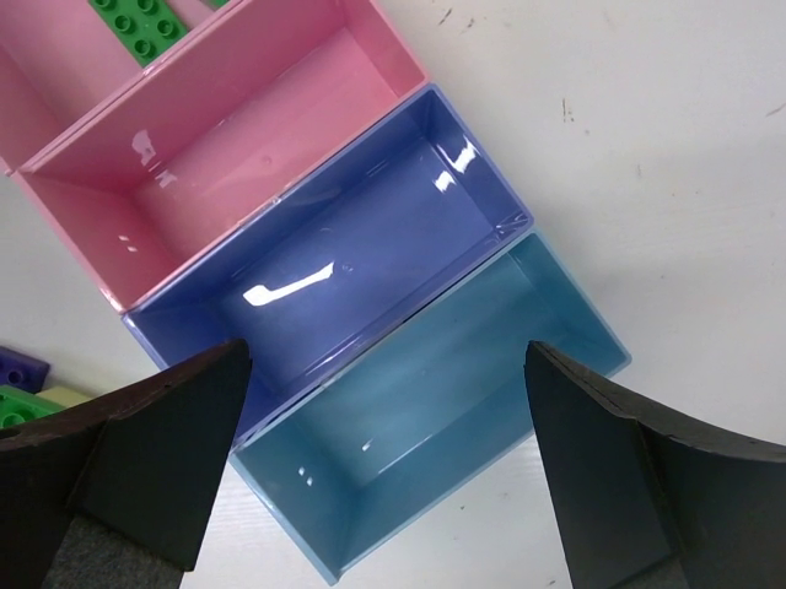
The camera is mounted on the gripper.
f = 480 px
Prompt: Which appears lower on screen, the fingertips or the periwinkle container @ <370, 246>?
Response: the fingertips

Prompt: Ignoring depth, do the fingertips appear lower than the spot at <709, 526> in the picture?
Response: no

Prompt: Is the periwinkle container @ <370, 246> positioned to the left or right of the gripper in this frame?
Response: left

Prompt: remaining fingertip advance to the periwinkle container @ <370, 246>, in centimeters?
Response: 11.4

